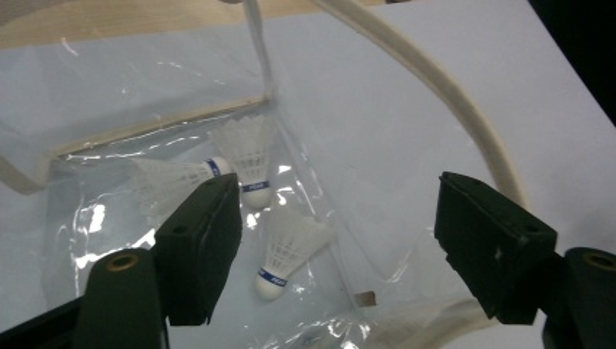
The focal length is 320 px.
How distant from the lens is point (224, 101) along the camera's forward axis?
0.329 meters

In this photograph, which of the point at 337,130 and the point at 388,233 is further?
the point at 337,130

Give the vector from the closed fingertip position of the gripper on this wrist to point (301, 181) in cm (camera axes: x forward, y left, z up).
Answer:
(21.1, 1.7, 0.1)

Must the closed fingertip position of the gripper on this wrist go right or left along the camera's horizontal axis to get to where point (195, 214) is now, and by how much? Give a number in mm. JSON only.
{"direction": "left", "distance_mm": 36}

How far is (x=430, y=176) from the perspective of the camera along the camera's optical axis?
1.217 ft

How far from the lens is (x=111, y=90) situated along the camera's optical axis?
300 millimetres

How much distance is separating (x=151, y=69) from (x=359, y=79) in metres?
0.233

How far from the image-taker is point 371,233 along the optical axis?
32.7cm

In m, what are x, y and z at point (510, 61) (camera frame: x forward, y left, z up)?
(0.482, -0.312, 0.174)

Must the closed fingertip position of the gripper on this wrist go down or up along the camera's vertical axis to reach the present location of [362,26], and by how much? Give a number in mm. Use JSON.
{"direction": "up", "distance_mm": 76}

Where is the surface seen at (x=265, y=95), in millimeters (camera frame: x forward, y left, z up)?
(345, 47, 87)

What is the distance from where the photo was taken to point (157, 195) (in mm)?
238

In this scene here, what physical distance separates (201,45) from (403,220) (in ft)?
0.952

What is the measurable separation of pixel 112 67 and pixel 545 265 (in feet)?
1.194

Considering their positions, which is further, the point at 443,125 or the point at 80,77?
the point at 443,125

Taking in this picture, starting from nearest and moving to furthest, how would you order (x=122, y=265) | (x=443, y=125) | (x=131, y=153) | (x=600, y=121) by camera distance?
(x=122, y=265), (x=131, y=153), (x=443, y=125), (x=600, y=121)

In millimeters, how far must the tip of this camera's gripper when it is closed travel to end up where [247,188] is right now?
181

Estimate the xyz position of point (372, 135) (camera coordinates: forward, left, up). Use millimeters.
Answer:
(367, -75, 45)

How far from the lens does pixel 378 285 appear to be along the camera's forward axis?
311 millimetres

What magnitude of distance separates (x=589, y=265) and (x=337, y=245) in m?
0.257

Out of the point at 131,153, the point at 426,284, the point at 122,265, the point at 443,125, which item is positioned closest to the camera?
the point at 122,265

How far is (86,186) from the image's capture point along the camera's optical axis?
270 millimetres

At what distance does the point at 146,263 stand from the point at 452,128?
41.1cm

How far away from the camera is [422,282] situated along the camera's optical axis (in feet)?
1.065

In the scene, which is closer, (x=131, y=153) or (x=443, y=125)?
(x=131, y=153)

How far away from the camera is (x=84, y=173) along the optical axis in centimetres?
27.1

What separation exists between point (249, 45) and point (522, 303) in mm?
357
